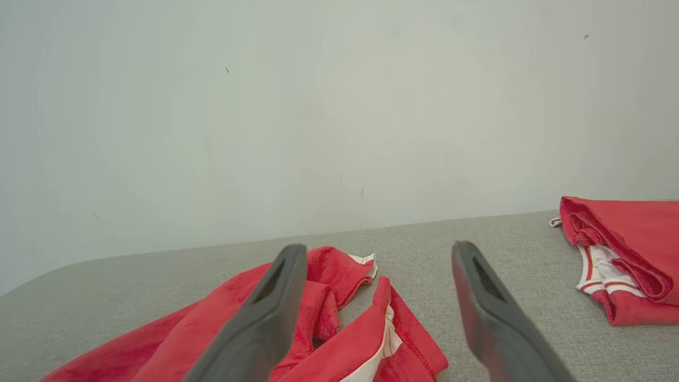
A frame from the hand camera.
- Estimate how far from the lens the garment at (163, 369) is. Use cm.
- 23.9 cm
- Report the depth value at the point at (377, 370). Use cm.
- 21.4 cm
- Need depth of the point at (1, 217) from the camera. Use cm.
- 91.1 cm
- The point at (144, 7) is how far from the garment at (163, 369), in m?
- 0.645 m
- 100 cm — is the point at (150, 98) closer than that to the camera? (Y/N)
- Y
